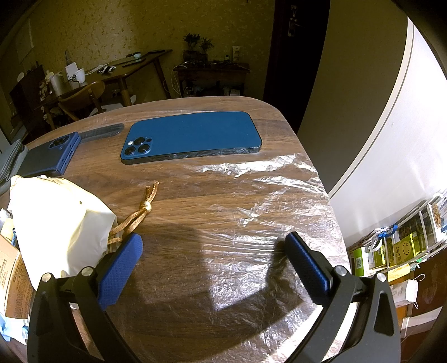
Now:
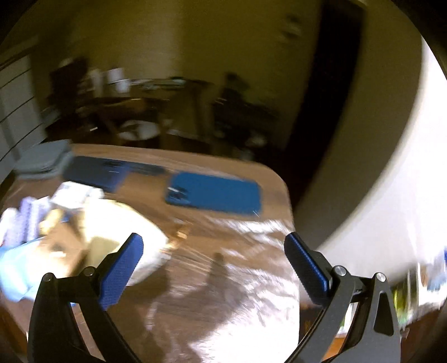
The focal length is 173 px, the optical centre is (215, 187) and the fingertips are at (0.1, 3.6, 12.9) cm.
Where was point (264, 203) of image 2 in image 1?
[265, 136]
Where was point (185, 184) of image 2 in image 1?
[145, 133]
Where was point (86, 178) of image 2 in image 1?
[36, 168]
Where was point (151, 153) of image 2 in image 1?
[108, 116]
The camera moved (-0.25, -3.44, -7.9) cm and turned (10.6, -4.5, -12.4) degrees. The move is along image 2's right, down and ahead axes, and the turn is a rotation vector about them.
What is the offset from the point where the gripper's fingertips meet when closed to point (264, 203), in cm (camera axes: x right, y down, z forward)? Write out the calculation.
In image 1: (265, 136)
Lens distortion: too large to triangulate
Depth ≈ 25.5 cm
Right of the camera ≈ 7.6 cm
Down from the camera ≈ 2.5 cm
From the fingertips = (right, down, depth) - fingertips = (7.6, 2.5, 25.5) - (0.1, 3.6, 12.9) = (7.5, -1.1, 12.6) cm
Between the fingers? no
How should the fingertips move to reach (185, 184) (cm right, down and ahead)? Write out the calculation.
In image 1: (145, 133)
Lens distortion: too large to triangulate
Depth ≈ 26.2 cm
Right of the camera ≈ -4.7 cm
Down from the camera ≈ -0.4 cm
From the fingertips = (right, down, depth) - fingertips = (-4.7, -0.4, 26.2) - (0.1, 3.6, 12.9) = (-4.8, -4.0, 13.3) cm
Between the fingers? no
